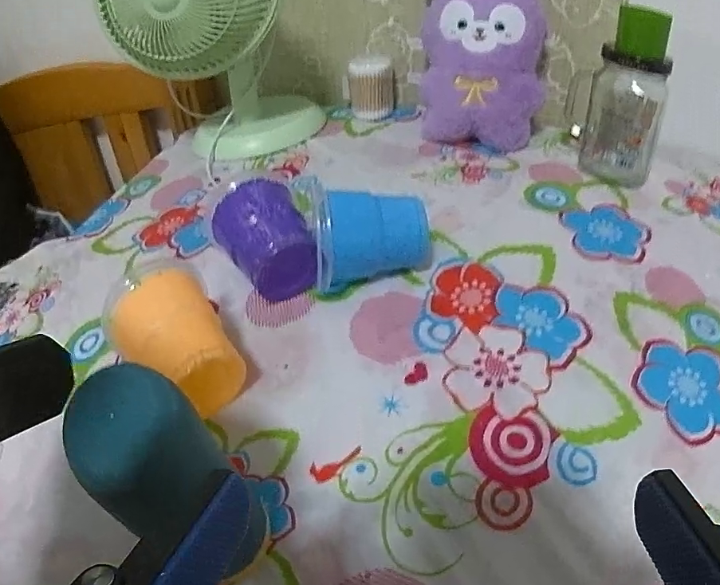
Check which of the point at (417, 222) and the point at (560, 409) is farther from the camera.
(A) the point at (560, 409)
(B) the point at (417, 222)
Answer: B
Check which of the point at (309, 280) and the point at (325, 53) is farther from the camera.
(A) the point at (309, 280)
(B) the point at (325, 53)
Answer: B
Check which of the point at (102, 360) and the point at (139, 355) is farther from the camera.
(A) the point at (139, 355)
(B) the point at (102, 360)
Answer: B
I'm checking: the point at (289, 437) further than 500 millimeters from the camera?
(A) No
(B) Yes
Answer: A
